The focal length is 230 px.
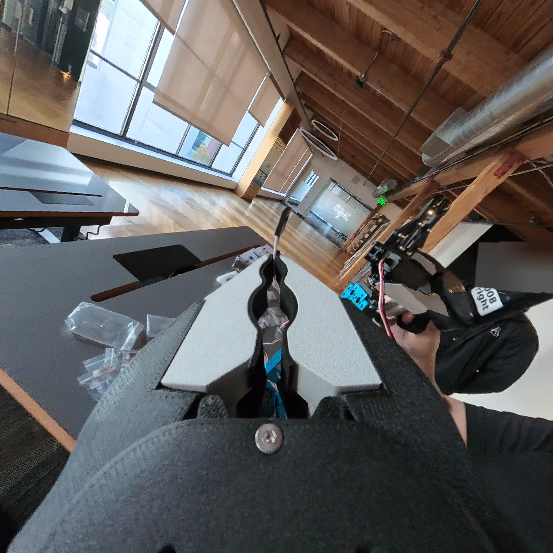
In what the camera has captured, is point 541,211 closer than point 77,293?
No

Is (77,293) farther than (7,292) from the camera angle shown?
Yes

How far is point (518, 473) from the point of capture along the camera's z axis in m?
0.305

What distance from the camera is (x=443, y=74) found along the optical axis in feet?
9.531

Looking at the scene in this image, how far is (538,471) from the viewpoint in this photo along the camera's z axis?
297 millimetres

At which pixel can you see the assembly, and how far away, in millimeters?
(413, 230), 240 millimeters

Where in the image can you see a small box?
(251, 257)

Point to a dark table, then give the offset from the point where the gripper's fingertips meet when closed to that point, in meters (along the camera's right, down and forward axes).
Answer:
(75, 269), offset (-0.414, 0.000, 0.324)

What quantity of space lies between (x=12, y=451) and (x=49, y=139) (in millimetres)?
2781

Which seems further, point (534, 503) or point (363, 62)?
point (363, 62)

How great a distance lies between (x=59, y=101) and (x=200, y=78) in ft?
7.777

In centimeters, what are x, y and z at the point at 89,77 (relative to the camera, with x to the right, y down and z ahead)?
(-225.2, -239.0, 279.3)

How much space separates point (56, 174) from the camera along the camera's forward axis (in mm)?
1368

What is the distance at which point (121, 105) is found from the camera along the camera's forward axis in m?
3.283

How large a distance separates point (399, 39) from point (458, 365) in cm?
408.5

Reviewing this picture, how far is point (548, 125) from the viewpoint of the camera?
6.747 ft

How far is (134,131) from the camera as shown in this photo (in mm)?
3670

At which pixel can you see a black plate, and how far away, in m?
(155, 260), 0.656 m

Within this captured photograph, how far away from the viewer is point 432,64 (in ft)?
9.444

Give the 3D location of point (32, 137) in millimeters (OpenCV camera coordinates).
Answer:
(-2315, -1319, 2203)

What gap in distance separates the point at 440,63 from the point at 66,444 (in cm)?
319.8
